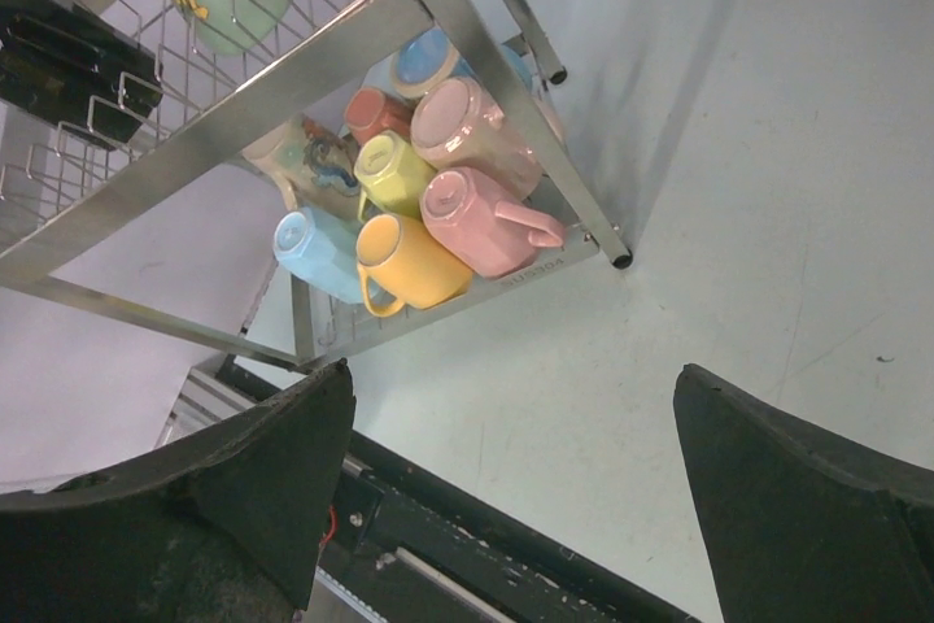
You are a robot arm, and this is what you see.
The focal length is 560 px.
Which side of the green mug at pixel (228, 35) would you tap to send it away from the middle of the picture, left or right? Return JSON.
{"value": "right"}
Which way should the camera turn, right or left, for the dish rack at pixel (68, 213) to leave the frame before whatever is at the centre of the current view does? Return JSON.
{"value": "right"}
